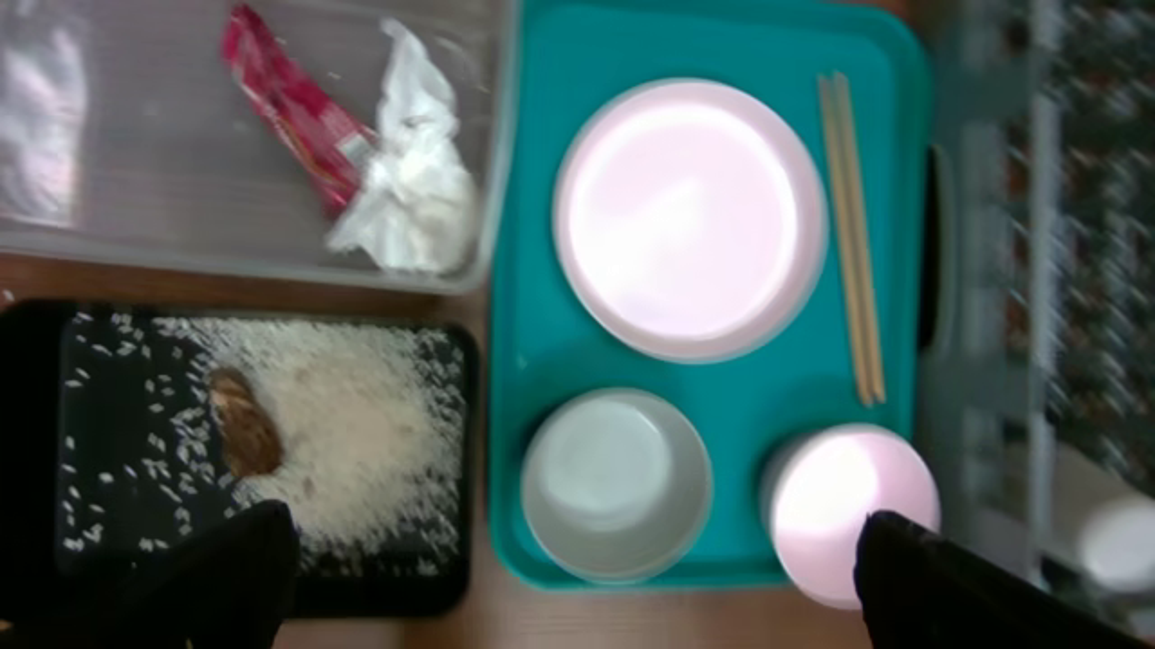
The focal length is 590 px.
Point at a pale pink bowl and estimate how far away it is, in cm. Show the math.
Position in the image: (688, 197)
Opposite edges: (690, 80), (690, 361)
Apparent size = 361 − 80 = 281 px
Actual size ≈ 18.6 cm
Distance = focal length × actual size / apparent size = 590 × 18.6 / 281 = 39.1 cm
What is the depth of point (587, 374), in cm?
40.6
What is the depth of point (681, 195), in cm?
40.5
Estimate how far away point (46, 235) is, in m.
0.353
